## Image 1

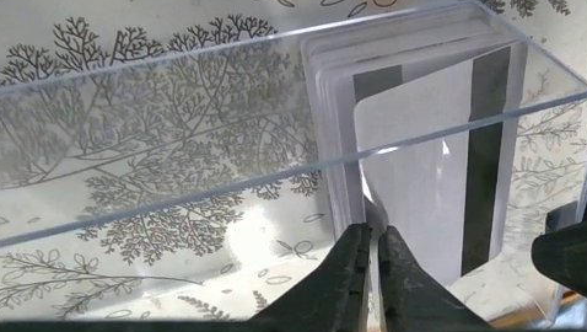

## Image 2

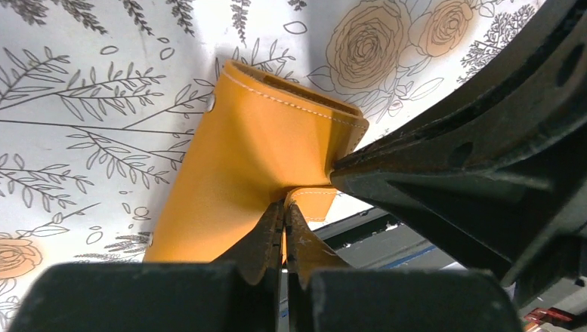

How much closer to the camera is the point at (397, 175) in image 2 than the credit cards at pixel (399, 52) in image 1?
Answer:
1.0 inches
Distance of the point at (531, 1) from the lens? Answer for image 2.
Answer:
6.3 inches
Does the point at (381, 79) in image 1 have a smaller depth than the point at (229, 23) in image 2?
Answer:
no
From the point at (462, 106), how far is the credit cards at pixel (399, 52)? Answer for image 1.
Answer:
0.9 inches
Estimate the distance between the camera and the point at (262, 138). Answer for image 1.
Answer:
6.8 inches
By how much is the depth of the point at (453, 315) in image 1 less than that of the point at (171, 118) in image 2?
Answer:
1.6 inches
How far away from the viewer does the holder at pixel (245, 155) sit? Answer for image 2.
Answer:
5.0 inches
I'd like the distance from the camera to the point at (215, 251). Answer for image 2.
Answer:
5.8 inches
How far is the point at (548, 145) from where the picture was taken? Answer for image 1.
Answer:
7.8 inches
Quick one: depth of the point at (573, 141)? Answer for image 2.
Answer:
2.7 inches
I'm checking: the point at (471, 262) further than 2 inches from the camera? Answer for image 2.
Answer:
yes
